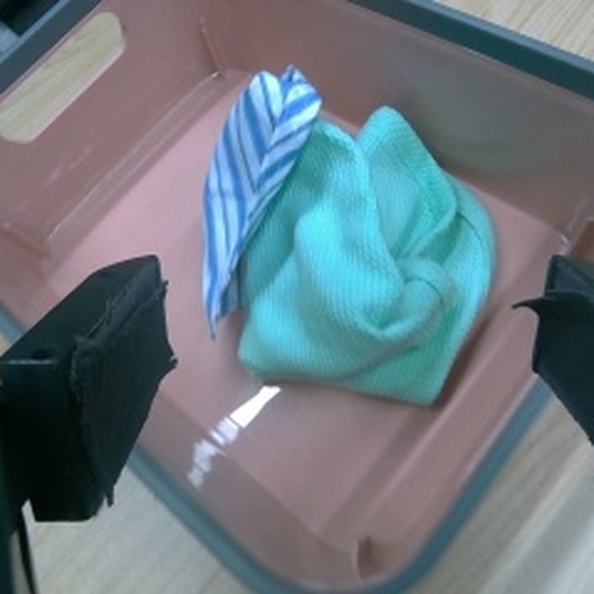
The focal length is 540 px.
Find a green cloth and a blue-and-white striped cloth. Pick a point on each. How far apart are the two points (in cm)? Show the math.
Green cloth: at (367, 273), depth ≈ 22.0 cm
Blue-and-white striped cloth: at (273, 117), depth ≈ 23.0 cm
Difference in the image plane ≈ 7.8 cm
Depth difference = 23.0 - 22.0 = 1.0 cm
Distance = √(difference in the image plane² + depth difference²) = √(7.8² + 1.0²) = 7.9 cm
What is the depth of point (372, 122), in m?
0.25
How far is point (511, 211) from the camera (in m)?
0.26
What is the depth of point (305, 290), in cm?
22.5
